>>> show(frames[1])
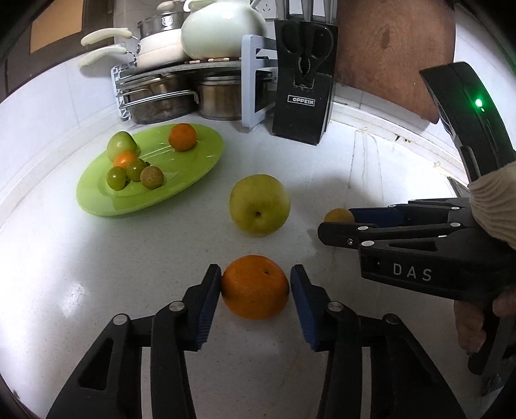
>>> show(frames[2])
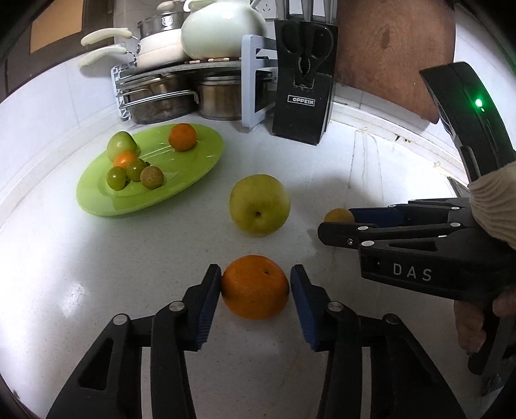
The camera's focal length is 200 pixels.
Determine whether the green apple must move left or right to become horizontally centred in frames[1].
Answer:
Right
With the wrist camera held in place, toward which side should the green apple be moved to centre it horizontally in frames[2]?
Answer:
Right
